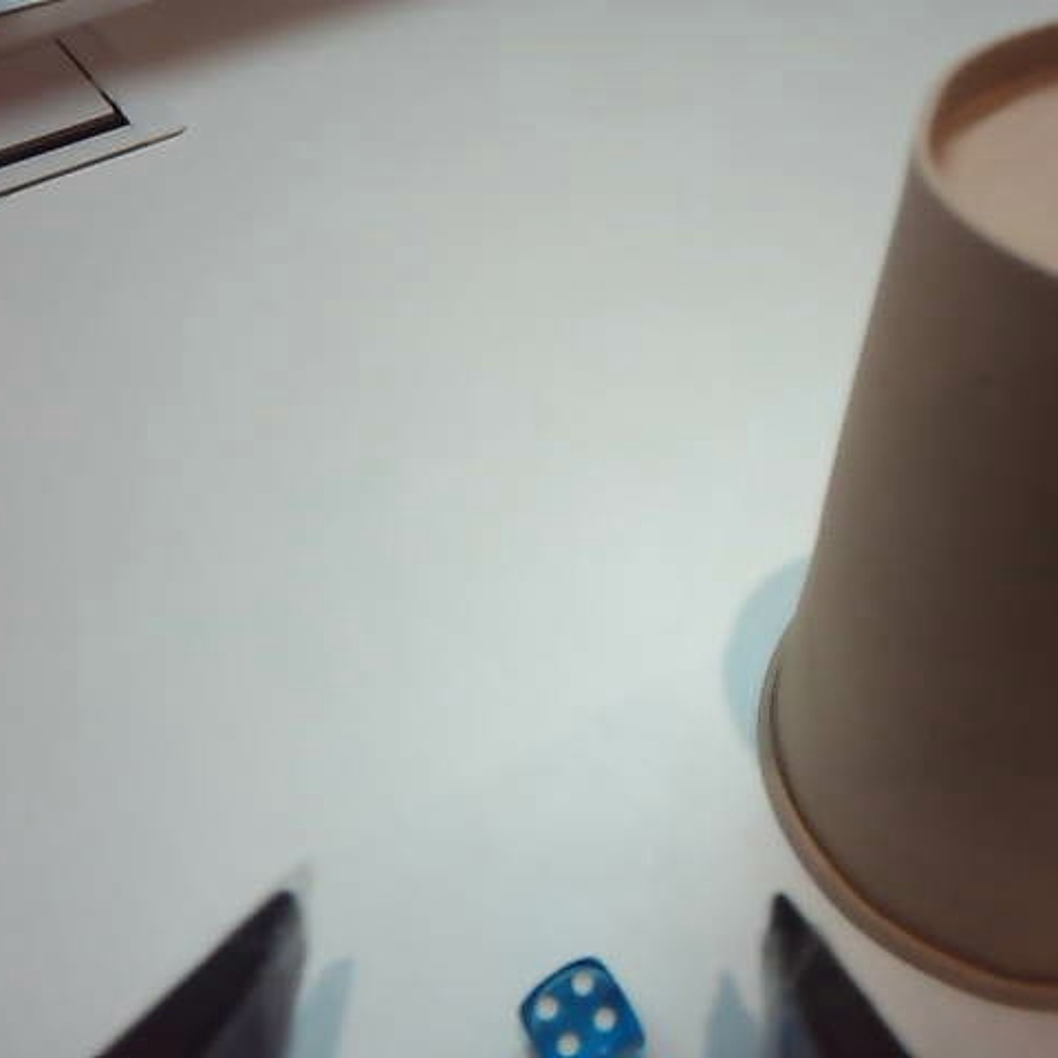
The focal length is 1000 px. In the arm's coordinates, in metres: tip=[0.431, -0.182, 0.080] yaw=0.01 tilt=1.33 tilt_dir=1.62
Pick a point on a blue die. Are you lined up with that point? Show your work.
Blue die: at (583, 1019)
Spot straight below the gripper: (576, 1038)
Error right in the image: about 0.001 m
Error up in the image: about 0.002 m
Image right, in the arm's axes = (cos(yaw), sin(yaw)) = (cos(0.01), sin(0.01)) = (1.000, 0.010)
Image up, in the arm's axes = (-sin(yaw), cos(yaw)) = (-0.010, 1.000)
Move = error right * image right + error up * image up = 0.001 * (1.000, 0.010) + 0.002 * (-0.010, 1.000) = (0.001, 0.002) m
Target = tip + move = (0.431, -0.182) + (0.001, 0.002) = (0.432, -0.180) m
Length of the move = sqrt(0.001^2 + 0.002^2) = 0.002 m
Lined up (within 0.02 m)? 0.002 < 0.02, so yes
